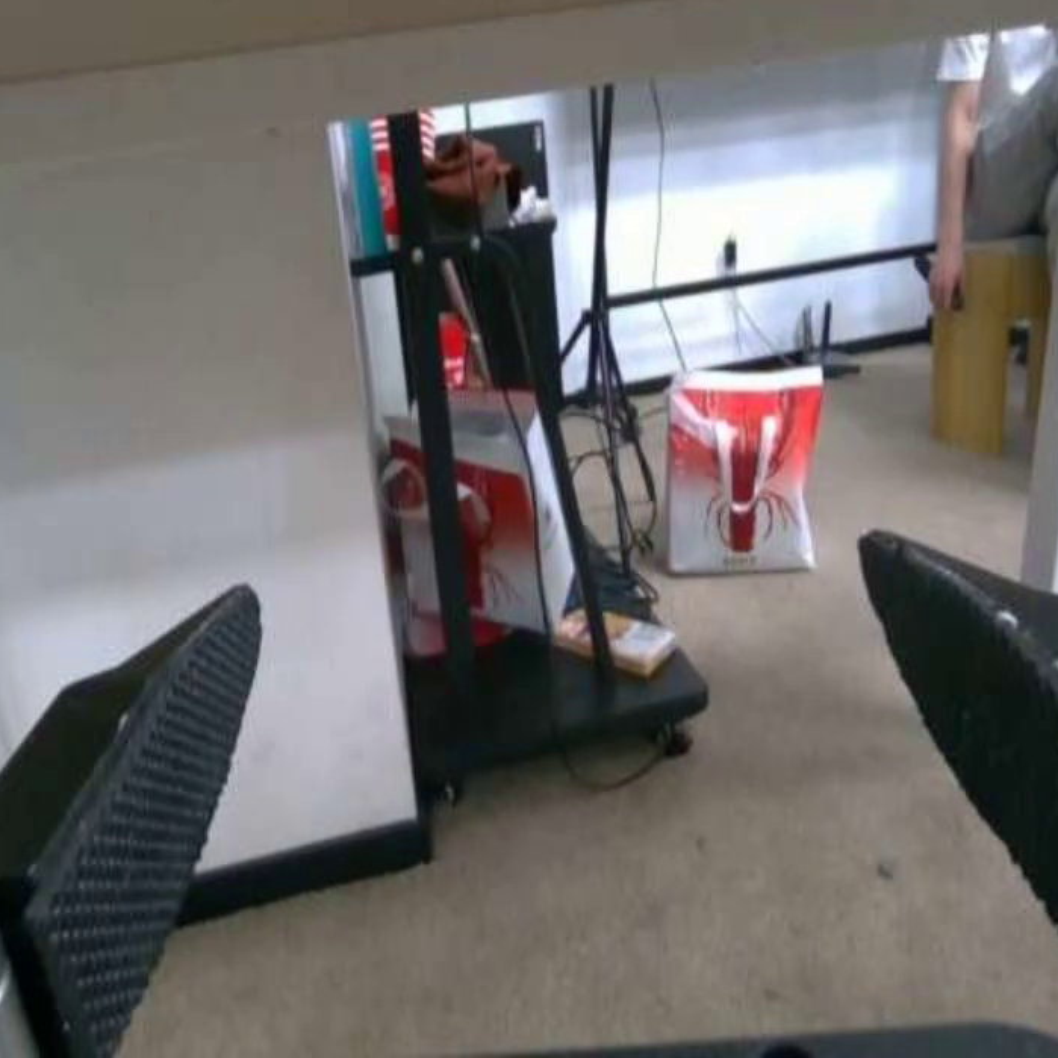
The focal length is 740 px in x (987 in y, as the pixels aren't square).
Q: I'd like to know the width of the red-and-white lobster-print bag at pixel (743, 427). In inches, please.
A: Approximately 10.5 inches.
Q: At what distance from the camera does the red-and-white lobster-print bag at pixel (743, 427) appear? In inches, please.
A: I'd estimate 56.2 inches.
